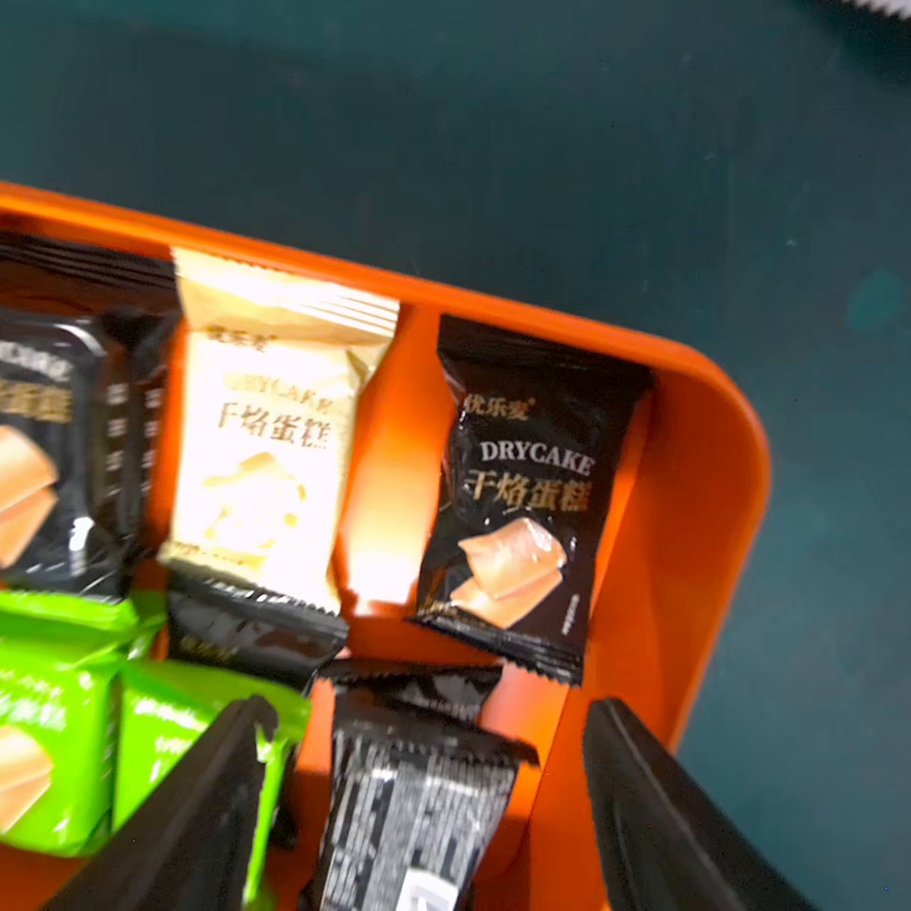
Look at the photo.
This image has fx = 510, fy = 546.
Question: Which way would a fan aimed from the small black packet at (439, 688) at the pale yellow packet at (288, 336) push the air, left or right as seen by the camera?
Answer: Left

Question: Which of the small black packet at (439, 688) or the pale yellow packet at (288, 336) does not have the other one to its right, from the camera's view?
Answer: The small black packet

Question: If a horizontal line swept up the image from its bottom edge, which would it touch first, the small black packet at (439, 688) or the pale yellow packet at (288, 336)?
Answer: The small black packet

